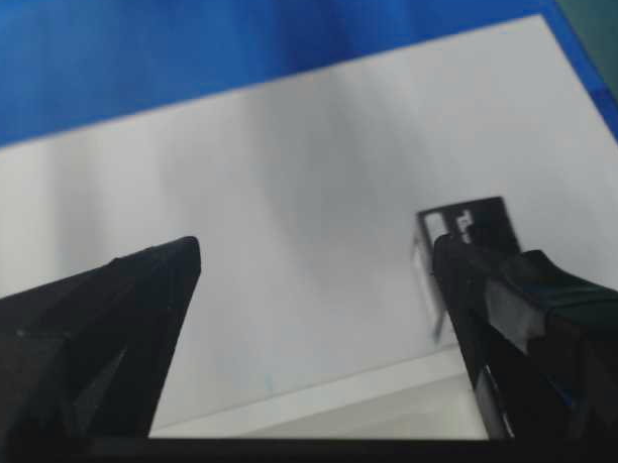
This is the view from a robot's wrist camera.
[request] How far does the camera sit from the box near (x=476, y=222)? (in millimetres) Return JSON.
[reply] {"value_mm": 339}
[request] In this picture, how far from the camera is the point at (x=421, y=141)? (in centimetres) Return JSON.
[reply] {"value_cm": 42.7}
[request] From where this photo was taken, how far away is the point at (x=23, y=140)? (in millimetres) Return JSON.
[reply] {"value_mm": 540}
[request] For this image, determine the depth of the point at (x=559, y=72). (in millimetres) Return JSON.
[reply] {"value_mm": 443}
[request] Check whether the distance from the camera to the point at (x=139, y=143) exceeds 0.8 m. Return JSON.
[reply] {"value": false}
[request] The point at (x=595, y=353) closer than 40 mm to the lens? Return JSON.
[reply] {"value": false}
